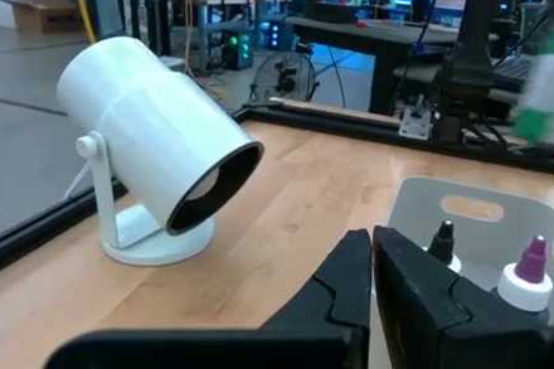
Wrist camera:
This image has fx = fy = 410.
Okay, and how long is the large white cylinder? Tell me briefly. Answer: End to end, the large white cylinder spans about 17.3 cm.
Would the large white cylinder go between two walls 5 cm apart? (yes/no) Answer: No.
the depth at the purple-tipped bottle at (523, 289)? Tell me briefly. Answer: The purple-tipped bottle at (523, 289) has a depth from the camera of 23.0 cm.
